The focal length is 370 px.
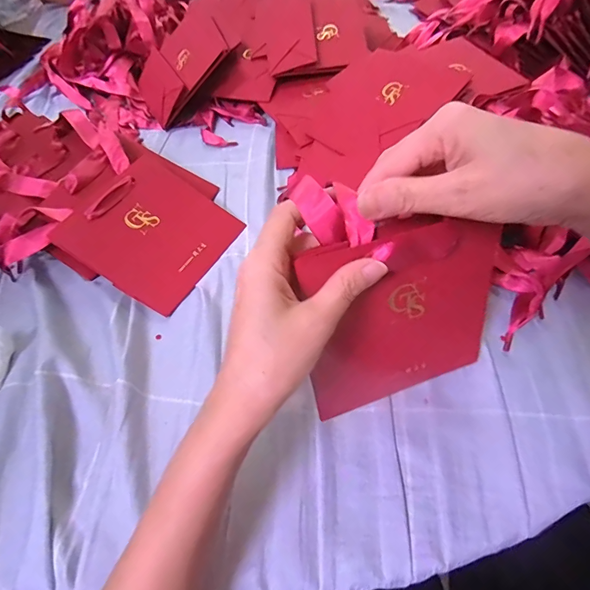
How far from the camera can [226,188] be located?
463mm

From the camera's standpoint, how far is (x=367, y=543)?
24.4cm

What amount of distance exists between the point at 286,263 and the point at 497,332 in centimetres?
22.1

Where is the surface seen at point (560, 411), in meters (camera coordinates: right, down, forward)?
(0.202, 0.089, 0.282)

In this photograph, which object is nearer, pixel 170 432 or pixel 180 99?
pixel 170 432

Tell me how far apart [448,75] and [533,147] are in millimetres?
293

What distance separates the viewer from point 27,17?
1267 mm

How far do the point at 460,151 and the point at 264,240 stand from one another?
0.357 ft

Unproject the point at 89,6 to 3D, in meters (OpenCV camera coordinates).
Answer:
(-0.338, -0.475, 0.609)

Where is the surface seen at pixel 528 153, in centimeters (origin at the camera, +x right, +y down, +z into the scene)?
(10.7, -6.5, 16.9)

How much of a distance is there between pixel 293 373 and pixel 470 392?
179 millimetres

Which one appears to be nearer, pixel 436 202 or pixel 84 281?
pixel 436 202

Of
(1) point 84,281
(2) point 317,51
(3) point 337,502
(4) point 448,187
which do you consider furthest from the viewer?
(2) point 317,51

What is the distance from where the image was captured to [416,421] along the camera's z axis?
0.940ft

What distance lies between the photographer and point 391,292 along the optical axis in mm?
239

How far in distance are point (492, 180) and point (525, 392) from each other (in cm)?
19.5

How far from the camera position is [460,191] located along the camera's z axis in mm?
183

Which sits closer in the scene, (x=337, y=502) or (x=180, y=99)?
(x=337, y=502)

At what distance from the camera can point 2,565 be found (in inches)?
9.88

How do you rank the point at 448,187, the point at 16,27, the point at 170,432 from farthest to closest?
1. the point at 16,27
2. the point at 170,432
3. the point at 448,187

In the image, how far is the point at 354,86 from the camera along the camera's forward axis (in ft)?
1.516

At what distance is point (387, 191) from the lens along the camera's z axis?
0.200 m

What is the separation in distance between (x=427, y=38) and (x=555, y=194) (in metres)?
0.535
